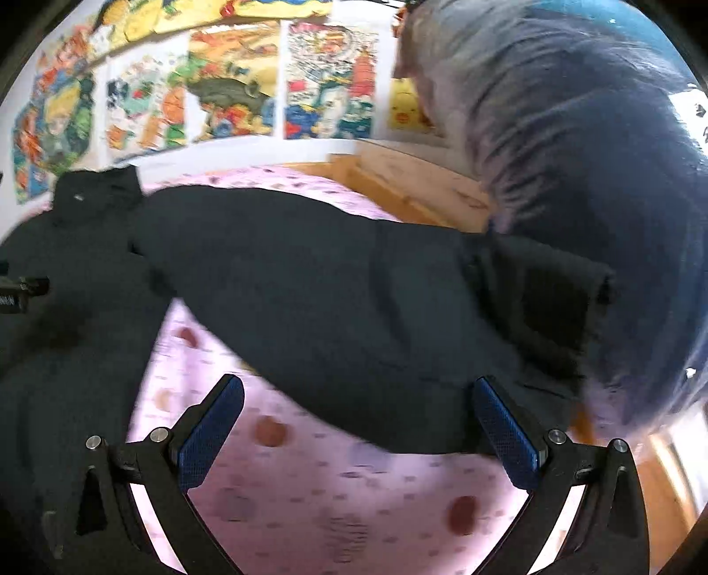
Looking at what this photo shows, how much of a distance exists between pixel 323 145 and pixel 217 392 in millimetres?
712

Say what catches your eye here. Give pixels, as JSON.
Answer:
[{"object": "pink dotted bed", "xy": [310, 478]}]

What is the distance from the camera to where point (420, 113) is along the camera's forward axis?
0.654 meters

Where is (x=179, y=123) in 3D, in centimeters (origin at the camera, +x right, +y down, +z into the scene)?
(-45.3, -44.1, 47.9)

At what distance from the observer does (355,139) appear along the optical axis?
0.660 m

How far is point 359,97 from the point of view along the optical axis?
590 millimetres

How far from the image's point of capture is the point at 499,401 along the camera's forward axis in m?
0.085

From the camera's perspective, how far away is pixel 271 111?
21.72 inches

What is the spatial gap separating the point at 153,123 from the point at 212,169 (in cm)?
23.5

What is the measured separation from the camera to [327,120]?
0.608m

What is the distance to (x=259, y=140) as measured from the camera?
588 mm

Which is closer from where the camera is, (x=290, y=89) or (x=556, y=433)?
(x=556, y=433)

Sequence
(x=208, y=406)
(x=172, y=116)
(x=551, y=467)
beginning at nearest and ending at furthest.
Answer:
(x=551, y=467) < (x=208, y=406) < (x=172, y=116)

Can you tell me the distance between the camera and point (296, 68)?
497 mm

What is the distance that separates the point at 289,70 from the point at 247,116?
16.4 cm

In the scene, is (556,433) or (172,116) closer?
(556,433)

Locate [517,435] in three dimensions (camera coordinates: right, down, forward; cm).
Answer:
(5.0, 4.4, 6.7)

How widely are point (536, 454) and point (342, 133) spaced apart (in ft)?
2.503
